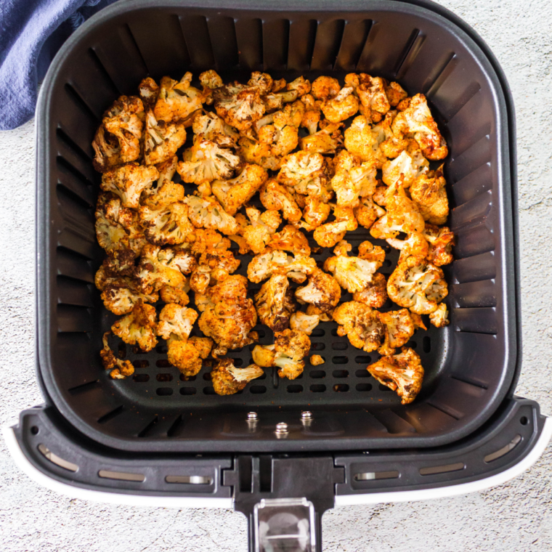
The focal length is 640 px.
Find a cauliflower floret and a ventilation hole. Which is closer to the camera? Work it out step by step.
Cauliflower floret: at (279, 266), depth ≈ 36.6 cm
Ventilation hole: at (189, 479), depth ≈ 29.9 cm
Compare the depths: 29.9 < 36.6
Closer to the camera: ventilation hole
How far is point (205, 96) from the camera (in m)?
0.38
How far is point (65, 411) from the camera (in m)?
0.30
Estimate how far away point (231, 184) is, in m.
0.37
